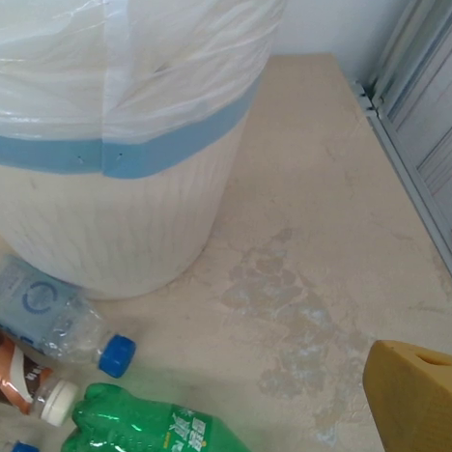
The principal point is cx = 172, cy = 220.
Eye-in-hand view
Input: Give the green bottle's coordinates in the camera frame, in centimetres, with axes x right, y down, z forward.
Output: (-3.8, 14.2, 26.6)
